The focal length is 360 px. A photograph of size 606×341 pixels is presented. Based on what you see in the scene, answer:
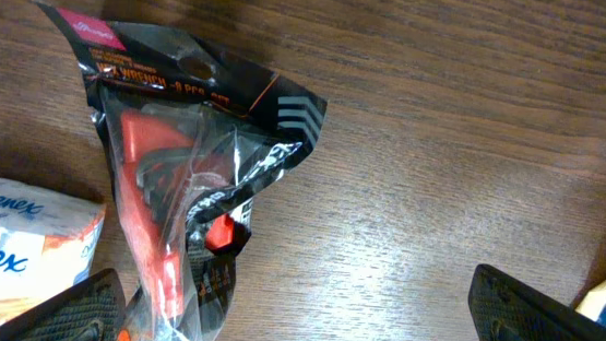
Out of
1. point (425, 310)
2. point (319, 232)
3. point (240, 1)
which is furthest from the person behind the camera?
point (425, 310)

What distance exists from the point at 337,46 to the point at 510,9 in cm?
6.0

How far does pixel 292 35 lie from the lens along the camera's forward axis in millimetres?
116

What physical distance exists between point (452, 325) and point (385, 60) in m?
0.153

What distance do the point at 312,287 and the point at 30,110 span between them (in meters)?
0.136

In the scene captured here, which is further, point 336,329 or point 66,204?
point 336,329

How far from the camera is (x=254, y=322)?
18.0cm

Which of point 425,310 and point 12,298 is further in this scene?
point 425,310

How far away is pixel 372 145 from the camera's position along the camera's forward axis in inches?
5.46

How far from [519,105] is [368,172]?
63 millimetres

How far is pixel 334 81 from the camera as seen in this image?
0.125 m

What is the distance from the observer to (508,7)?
0.118 metres

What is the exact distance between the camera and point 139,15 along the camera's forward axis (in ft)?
0.356

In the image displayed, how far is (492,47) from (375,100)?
1.77 inches

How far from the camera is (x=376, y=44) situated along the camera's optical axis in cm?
12.0

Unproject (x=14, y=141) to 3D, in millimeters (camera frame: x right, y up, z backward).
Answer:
(-102, 10, -123)

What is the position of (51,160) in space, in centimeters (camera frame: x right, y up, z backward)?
(-9.2, 0.4, -12.8)

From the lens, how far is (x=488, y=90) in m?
0.132

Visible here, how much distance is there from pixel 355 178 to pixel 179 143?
0.249 ft

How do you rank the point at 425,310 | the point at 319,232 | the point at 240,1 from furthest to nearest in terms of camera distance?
the point at 425,310 > the point at 319,232 > the point at 240,1

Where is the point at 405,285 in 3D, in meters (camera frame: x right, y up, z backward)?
(0.051, -0.057, -0.178)

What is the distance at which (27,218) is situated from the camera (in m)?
0.116
